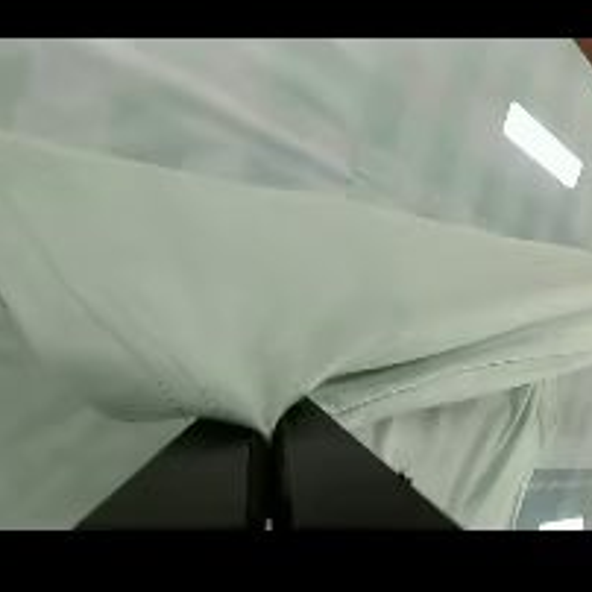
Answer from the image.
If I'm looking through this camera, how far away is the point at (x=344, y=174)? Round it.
16 in
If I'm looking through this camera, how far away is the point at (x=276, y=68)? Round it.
14 in
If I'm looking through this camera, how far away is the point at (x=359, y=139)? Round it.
16 in
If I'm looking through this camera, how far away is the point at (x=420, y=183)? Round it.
18 in
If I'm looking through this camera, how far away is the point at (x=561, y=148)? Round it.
24 in
